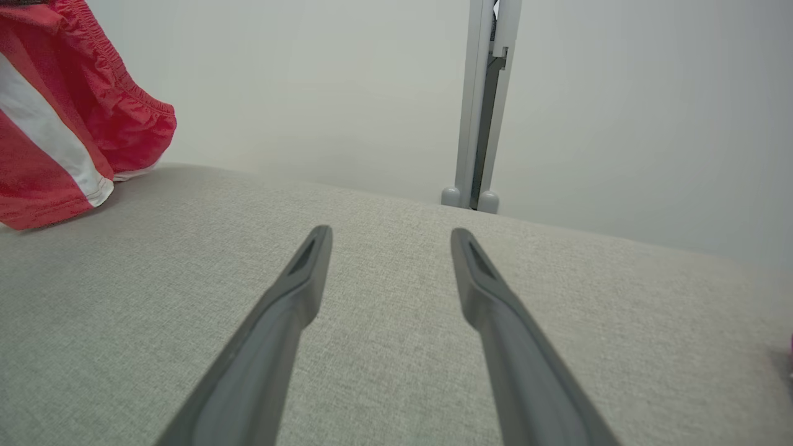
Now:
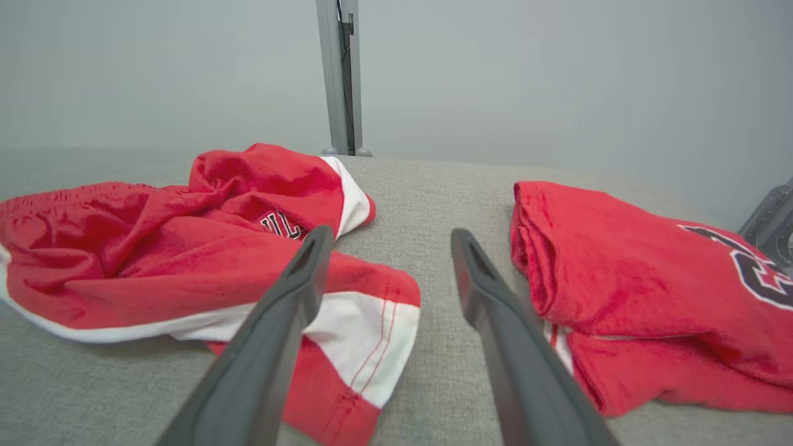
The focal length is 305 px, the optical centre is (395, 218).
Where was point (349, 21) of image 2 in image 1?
[502, 55]
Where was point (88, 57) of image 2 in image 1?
[241, 81]
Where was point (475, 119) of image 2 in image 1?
[642, 173]
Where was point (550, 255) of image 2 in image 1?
out of view
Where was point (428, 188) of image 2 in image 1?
[634, 295]
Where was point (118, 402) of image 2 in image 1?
out of view
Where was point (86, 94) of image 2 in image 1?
[234, 113]
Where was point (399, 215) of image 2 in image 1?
[611, 346]
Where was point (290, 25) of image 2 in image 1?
[435, 57]
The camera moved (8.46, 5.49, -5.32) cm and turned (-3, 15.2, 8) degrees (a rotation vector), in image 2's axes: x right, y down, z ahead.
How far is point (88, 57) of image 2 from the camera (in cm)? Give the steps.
In image 1: (241, 81)
Lens distortion: too large to triangulate
Depth by eye ≈ 59.9 cm
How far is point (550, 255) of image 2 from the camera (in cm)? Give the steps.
In image 1: out of view, so can't triangulate
Depth by eye ≈ 18.9 cm
